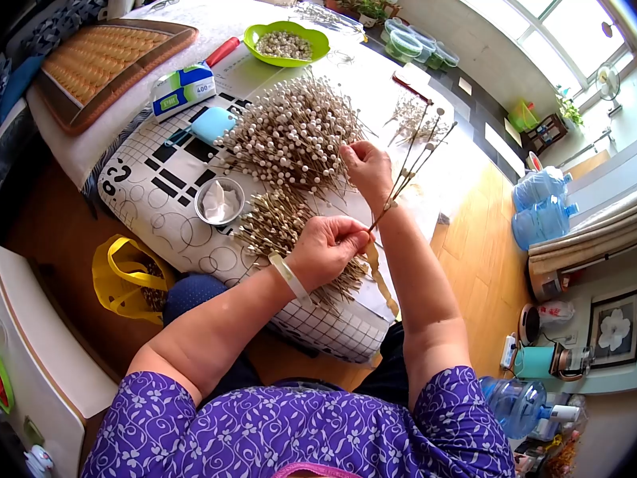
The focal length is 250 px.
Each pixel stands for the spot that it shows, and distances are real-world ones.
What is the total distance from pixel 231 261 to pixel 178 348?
0.180 metres

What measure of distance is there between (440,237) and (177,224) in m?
1.007

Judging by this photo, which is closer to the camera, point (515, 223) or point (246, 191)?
point (246, 191)

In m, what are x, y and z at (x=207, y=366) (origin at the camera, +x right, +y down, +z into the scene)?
(-0.131, 0.150, 0.239)

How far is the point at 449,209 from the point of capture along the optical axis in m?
1.046

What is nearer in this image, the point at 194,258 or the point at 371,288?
the point at 194,258

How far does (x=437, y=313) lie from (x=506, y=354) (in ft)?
3.796

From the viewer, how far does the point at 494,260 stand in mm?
1073

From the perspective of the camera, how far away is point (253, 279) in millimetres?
271

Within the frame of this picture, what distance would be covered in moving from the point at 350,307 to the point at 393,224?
6.54 inches

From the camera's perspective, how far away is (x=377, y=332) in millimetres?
417

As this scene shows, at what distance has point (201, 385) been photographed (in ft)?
0.788

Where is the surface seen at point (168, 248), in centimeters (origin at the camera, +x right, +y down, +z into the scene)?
(-26.8, 1.8, 37.7)

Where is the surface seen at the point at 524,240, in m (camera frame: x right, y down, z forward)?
(1.362, 0.019, 1.194)

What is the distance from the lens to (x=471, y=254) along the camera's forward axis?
1.034 meters

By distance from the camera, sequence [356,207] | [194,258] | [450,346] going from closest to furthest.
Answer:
1. [450,346]
2. [194,258]
3. [356,207]

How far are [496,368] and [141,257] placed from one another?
1.632 metres

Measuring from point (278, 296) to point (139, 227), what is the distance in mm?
328

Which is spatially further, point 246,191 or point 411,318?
point 246,191

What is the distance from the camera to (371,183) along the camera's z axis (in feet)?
1.123

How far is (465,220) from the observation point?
1.077m

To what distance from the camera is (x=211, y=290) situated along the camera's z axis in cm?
31.6

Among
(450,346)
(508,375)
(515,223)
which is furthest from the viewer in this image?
(515,223)
